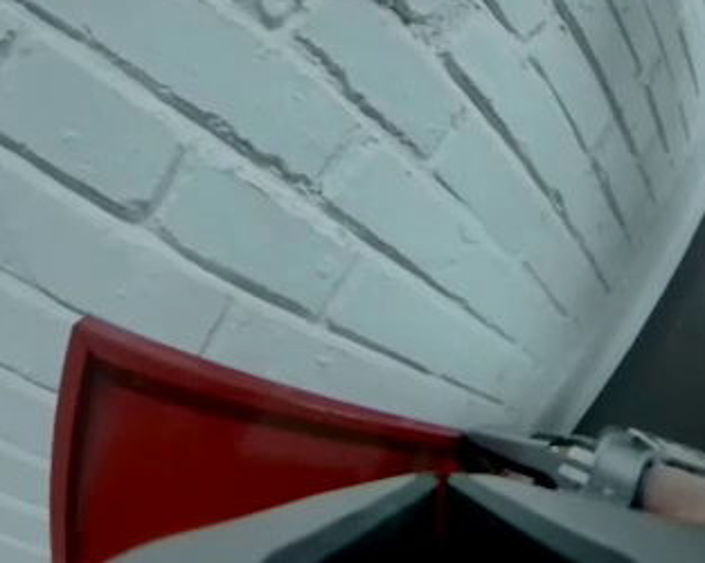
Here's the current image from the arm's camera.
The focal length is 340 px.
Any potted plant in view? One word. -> No
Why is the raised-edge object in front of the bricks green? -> It isn't green, it's red.
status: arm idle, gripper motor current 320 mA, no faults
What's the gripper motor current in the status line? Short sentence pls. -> The gripper motor current is 320 mA.
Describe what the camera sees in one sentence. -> A tilted view of a white-painted brick wall with a red, raised-edge object in front of it, gripper jaws at the bottom and a metallic device at the right.
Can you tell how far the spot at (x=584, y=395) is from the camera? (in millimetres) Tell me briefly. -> Approximately 354 millimetres.
